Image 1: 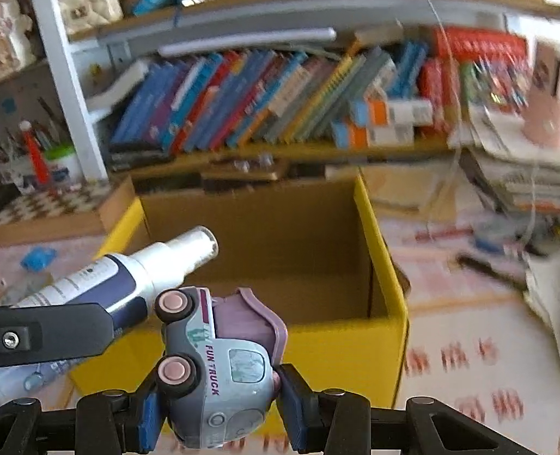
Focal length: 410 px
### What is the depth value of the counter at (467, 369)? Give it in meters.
Somewhere near 0.320 m.

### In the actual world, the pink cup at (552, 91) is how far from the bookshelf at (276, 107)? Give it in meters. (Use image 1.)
approx 0.491 m

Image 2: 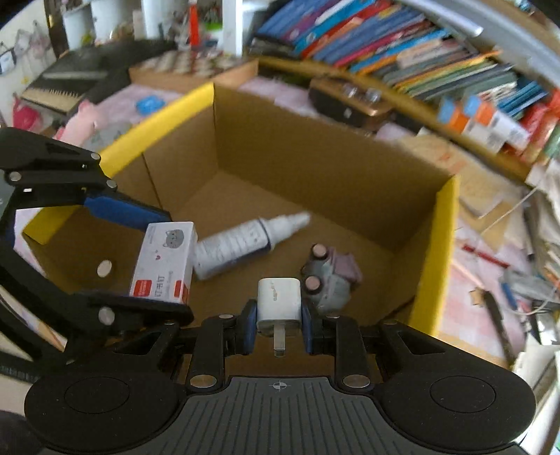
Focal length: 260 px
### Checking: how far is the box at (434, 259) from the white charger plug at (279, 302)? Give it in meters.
Around 0.094 m.

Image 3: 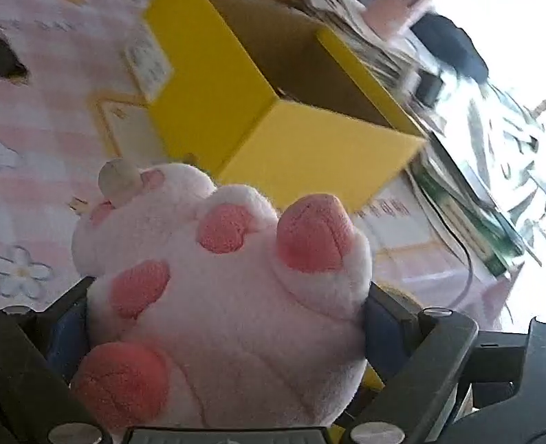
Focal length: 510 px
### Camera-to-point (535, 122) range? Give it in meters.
Roughly 2.510 m.

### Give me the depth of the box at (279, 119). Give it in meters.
Looks like 0.373 m.

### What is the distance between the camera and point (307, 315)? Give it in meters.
It's about 0.116 m away.

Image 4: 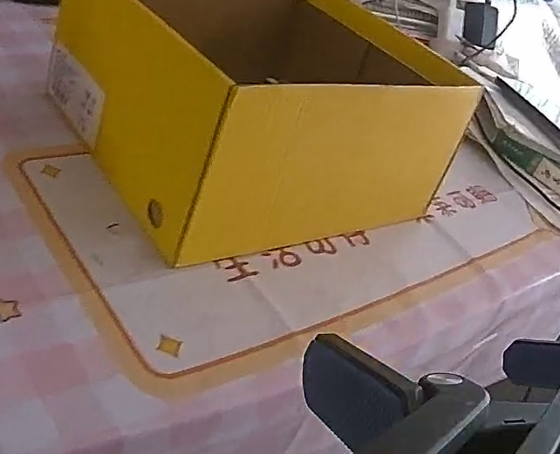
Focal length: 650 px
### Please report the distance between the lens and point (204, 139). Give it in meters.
Point (204, 139) sits about 0.327 m away.

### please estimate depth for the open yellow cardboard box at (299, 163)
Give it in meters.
0.374 m or so.

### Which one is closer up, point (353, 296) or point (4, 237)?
It looks like point (4, 237) is nearer.

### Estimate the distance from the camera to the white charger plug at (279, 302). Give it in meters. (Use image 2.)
Estimated at 0.122 m.

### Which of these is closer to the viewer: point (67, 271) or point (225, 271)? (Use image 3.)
Point (225, 271).

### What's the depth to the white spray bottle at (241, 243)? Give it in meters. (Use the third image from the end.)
Around 0.219 m.

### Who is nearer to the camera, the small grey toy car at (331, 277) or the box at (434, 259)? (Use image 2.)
Pretty sure it's the box.

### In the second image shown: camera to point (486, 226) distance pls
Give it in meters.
0.293 m from the camera.

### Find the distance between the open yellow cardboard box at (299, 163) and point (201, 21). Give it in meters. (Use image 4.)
Around 0.218 m.

